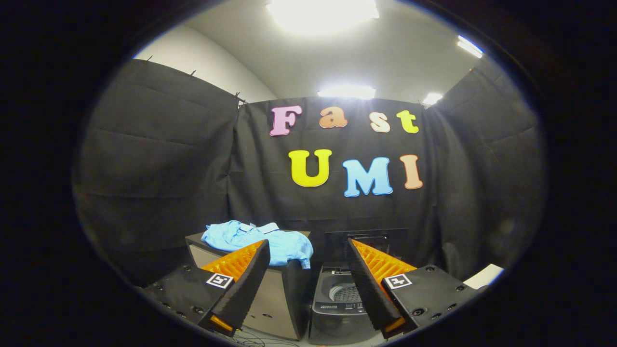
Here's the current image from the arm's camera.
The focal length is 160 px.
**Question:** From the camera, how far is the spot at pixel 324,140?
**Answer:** Around 47.0in.

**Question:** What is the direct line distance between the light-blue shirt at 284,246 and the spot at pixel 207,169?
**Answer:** Around 35.0in.

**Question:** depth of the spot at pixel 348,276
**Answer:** Around 20.9in.

